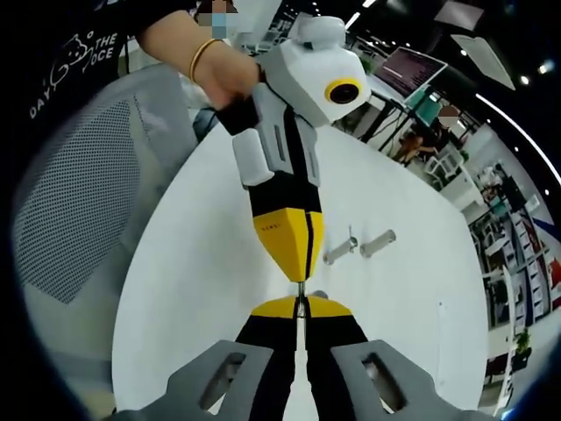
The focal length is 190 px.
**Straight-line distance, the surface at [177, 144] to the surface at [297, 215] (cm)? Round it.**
Close to 27 cm.

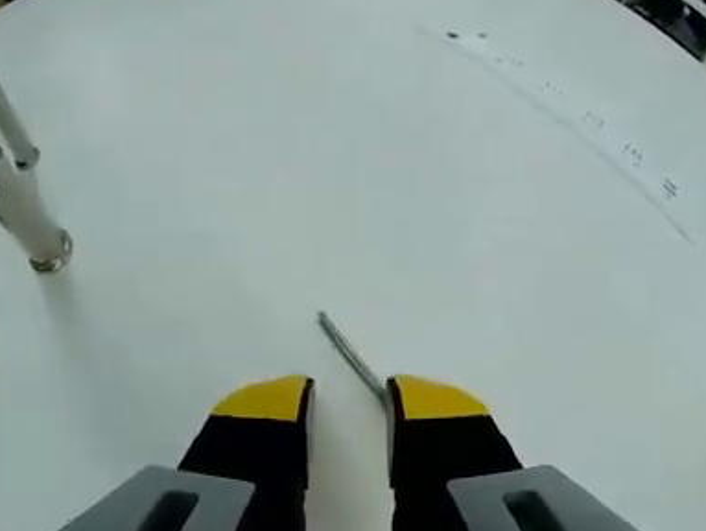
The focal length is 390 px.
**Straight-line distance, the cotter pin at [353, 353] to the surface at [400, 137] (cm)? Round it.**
Close to 13 cm.

